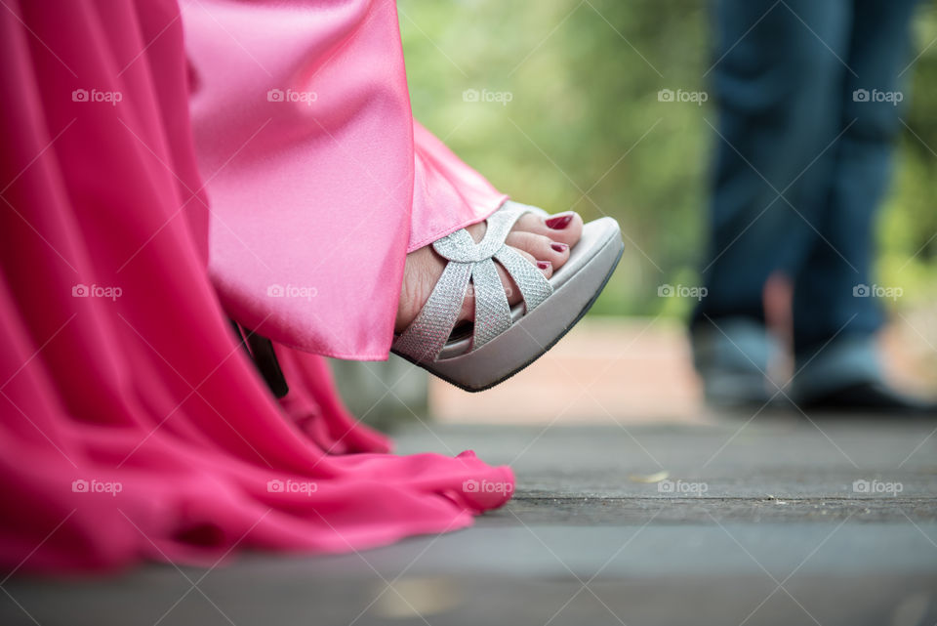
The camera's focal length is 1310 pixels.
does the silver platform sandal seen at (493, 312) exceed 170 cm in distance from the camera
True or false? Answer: False
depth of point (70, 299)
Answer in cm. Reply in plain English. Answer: Depth: 66.0 cm.
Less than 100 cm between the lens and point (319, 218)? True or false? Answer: True
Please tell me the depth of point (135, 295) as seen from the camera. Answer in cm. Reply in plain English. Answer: Somewhere near 69.6 cm.
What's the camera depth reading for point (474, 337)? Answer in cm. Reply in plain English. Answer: 75.8 cm, roughly.
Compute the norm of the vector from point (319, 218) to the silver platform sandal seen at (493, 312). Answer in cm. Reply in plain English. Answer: The distance is about 11.3 cm.
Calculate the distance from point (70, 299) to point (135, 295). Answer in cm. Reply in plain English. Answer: Around 4.3 cm.
